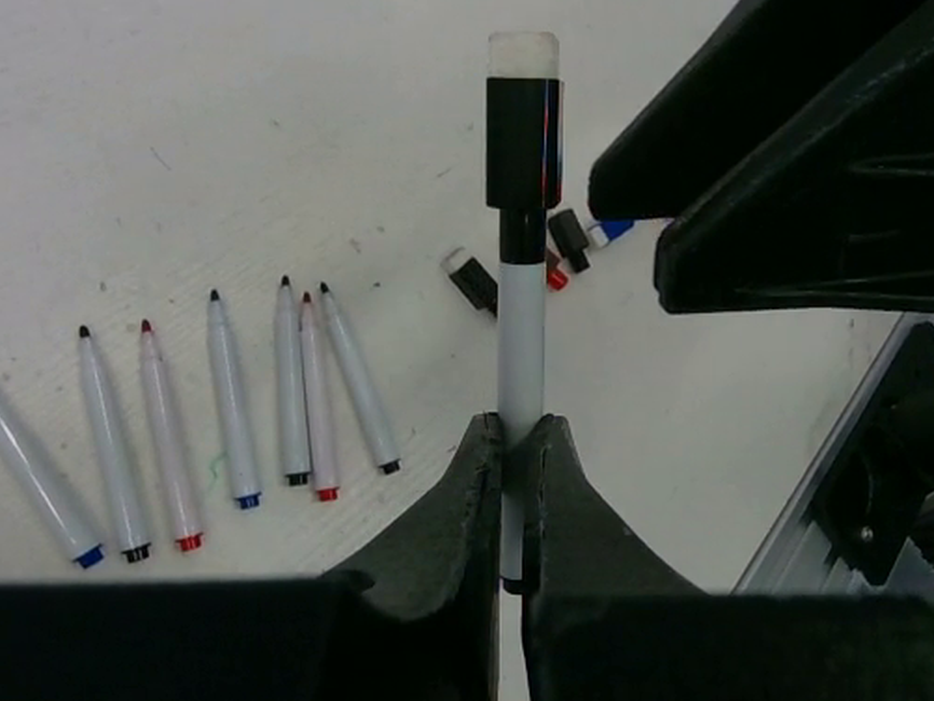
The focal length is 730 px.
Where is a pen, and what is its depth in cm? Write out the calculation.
Pixel: (125, 509)
Edge pixels: (80, 327), (138, 560)
Apparent span = sqrt((138 - 80)**2 + (560 - 327)**2) = 240 px
Actual span ~ 8.8 cm
Depth = focal length * actual span / apparent span = 730 * 8.8 / 240 = 26.8 cm
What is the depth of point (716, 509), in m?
0.408
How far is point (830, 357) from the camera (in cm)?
49.1
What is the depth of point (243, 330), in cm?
29.9
